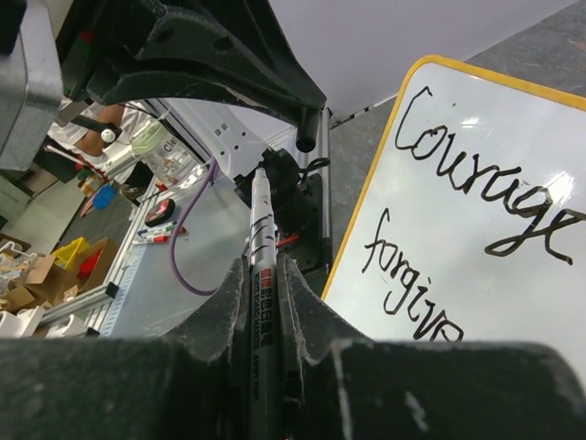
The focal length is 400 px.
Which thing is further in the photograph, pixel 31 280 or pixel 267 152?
pixel 31 280

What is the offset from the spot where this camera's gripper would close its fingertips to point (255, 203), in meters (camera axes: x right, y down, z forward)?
(-0.006, -0.024, 0.019)

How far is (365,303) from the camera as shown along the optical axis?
35.7 cm

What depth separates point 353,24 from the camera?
0.70 m

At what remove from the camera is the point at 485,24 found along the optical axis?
27.06 inches

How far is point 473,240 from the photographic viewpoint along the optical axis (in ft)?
0.84

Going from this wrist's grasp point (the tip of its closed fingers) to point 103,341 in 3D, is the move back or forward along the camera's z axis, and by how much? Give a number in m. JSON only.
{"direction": "back", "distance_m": 0.116}

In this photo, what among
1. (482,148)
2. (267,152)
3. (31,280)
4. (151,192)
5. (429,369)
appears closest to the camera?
(429,369)

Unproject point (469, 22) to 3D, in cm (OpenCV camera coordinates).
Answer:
(29.9, -33.6, 68.8)

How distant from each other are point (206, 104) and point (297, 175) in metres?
0.15

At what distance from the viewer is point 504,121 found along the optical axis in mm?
241

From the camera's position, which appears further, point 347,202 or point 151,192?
point 151,192

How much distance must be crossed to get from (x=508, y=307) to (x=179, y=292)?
1.845 feet

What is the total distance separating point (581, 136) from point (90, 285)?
111.49 inches

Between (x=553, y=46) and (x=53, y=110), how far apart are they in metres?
0.66

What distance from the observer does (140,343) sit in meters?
0.03

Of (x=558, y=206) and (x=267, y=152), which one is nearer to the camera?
(x=558, y=206)

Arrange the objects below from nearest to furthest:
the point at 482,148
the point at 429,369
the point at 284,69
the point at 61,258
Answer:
the point at 429,369 < the point at 284,69 < the point at 482,148 < the point at 61,258

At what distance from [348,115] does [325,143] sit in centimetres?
10.5

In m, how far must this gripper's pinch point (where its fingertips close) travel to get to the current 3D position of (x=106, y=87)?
0.09

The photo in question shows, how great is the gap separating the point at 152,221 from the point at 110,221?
305.5 cm

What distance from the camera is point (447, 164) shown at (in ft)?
0.92

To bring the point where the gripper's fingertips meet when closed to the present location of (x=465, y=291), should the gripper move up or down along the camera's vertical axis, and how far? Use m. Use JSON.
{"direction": "down", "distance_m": 0.029}

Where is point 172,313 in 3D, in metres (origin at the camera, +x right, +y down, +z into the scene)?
(-0.204, 0.159, 0.659)

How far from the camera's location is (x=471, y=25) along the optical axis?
0.69 meters

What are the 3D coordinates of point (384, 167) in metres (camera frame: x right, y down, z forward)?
(0.078, -0.045, 0.345)

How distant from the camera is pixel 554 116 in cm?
21.5
